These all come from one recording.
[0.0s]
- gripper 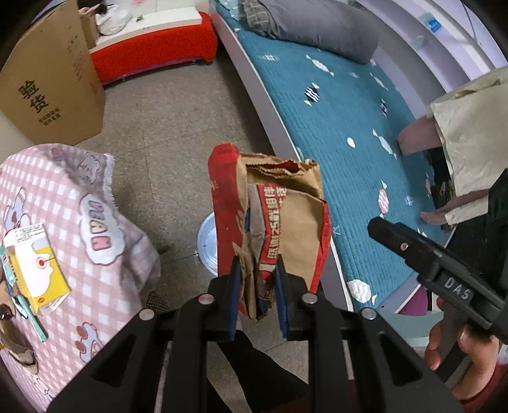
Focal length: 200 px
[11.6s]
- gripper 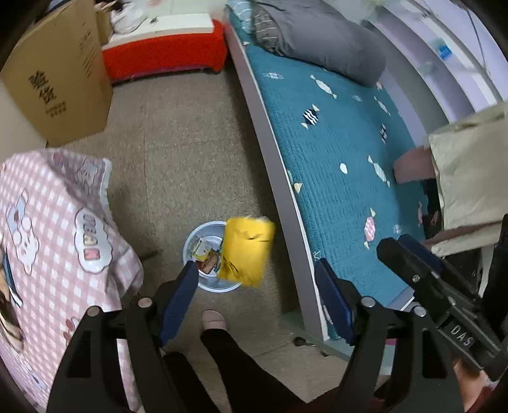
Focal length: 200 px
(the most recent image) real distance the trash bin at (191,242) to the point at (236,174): 0.481 m.
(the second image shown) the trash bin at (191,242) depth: 0.667 m.
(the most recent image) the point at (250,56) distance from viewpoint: 0.715 m.
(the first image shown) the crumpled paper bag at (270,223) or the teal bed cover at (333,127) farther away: The teal bed cover.
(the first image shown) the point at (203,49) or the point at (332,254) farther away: The point at (203,49).
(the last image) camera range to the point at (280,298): 0.950 m.
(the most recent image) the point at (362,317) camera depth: 0.065 m.
